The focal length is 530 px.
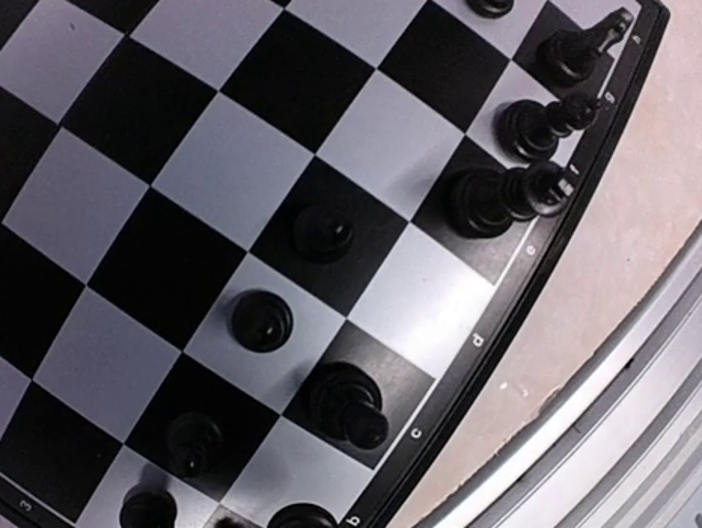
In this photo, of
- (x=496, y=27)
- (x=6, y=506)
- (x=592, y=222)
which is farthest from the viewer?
(x=592, y=222)

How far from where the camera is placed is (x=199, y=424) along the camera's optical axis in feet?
0.427

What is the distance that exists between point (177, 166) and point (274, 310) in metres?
0.046

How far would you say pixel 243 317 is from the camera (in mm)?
133

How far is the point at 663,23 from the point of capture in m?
0.171

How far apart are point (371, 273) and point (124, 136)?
0.076 metres

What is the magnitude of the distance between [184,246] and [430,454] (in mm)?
91

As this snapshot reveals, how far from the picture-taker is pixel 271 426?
13.8 centimetres

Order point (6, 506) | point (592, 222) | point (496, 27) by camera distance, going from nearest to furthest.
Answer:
point (6, 506) < point (496, 27) < point (592, 222)

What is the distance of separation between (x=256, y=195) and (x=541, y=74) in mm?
98

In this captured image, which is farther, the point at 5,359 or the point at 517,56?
the point at 517,56

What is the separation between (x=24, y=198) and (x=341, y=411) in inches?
4.01

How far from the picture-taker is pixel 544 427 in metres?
0.173

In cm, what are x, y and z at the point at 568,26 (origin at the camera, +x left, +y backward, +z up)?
(-7.5, -16.0, 8.1)

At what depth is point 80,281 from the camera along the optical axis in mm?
128

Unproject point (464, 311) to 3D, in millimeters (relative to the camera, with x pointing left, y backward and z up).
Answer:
(-32, -149, -13)

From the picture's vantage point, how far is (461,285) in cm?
14.9

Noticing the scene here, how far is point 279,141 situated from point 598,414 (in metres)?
0.147

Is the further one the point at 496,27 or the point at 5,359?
the point at 496,27

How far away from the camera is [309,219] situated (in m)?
0.135

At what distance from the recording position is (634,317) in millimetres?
182

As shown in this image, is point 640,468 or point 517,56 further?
point 640,468

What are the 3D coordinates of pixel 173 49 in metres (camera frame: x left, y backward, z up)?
(0.048, -0.134, 0.060)
